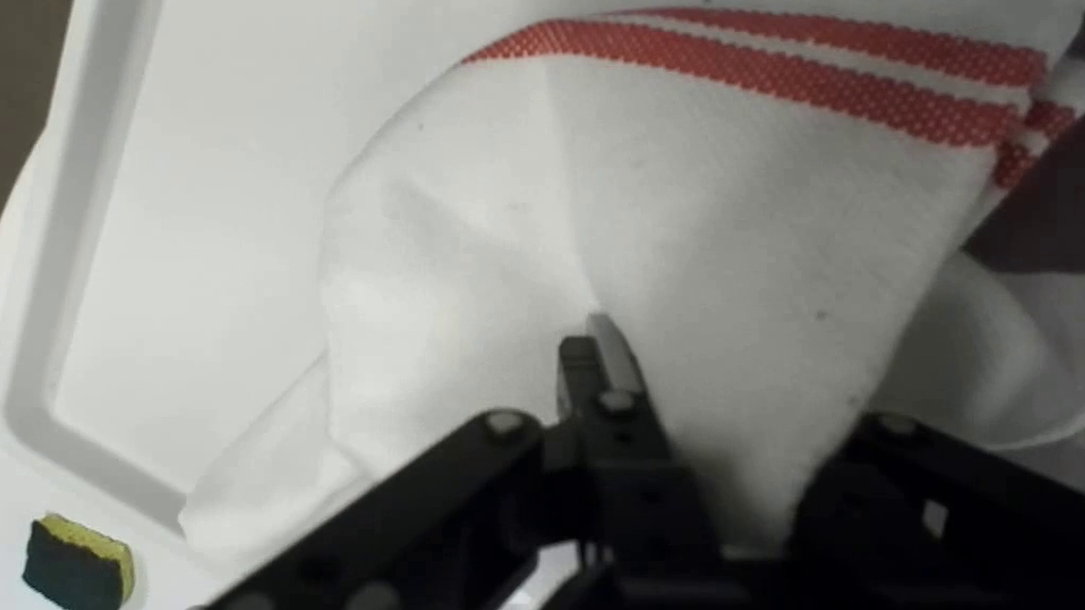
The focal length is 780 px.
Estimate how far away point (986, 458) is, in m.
0.116
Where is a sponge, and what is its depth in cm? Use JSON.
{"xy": [79, 567], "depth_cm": 47.4}
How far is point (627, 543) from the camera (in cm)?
9.0
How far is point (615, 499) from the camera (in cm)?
9.8
